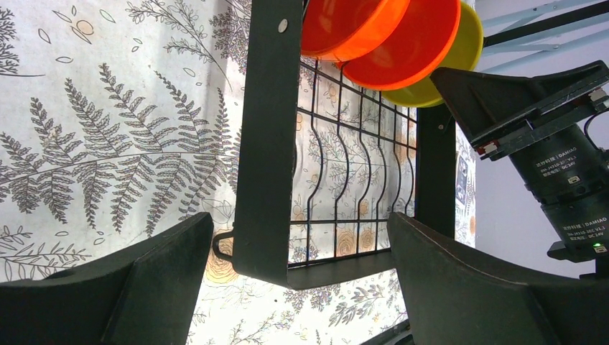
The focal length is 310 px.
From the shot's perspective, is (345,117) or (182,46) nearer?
(182,46)

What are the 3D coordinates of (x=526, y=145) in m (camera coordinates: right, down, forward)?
(0.179, -0.025, 0.247)

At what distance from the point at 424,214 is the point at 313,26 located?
0.272 meters

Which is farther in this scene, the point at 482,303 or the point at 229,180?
the point at 229,180

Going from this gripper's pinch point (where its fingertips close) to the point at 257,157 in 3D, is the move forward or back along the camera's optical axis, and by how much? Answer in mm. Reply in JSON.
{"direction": "forward", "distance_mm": 35}

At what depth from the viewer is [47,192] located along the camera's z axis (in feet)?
0.490

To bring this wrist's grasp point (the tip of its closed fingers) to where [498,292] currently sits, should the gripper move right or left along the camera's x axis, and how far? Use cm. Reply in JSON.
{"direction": "right", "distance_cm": 4.3}

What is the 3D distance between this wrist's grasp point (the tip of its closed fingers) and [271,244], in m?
0.033

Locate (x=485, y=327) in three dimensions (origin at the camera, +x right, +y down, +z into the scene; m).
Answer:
(0.041, 0.035, 0.070)

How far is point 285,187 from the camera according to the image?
16.8 centimetres

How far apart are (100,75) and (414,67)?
0.226 metres

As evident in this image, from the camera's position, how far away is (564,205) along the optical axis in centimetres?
25.0

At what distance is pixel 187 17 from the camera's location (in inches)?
8.01

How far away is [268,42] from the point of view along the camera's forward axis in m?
0.189

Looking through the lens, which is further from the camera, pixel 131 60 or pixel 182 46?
pixel 182 46

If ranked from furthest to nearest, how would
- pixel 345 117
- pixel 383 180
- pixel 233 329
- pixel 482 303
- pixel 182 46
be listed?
pixel 383 180 → pixel 345 117 → pixel 233 329 → pixel 182 46 → pixel 482 303

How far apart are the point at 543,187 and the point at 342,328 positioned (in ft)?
0.750

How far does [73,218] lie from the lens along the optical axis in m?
0.156

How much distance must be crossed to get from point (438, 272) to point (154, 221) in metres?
0.161

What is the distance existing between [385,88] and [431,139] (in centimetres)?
16.6

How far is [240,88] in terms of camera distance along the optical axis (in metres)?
0.233

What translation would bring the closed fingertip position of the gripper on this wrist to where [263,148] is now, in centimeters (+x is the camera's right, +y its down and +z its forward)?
(-2.3, -3.5, 3.3)

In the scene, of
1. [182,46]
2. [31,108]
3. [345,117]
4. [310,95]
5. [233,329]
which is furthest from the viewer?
[345,117]

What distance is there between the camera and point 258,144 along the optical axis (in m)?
0.185

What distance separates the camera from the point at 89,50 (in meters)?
0.163

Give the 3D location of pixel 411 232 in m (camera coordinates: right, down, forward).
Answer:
(0.040, 0.021, 0.116)
